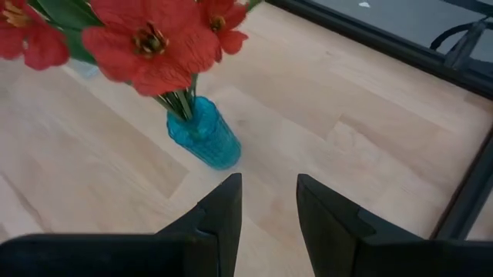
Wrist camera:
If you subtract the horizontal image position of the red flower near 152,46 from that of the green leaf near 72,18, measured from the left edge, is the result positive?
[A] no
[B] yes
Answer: [A]
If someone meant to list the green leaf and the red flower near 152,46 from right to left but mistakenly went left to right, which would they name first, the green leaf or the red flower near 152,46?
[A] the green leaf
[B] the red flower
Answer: [A]
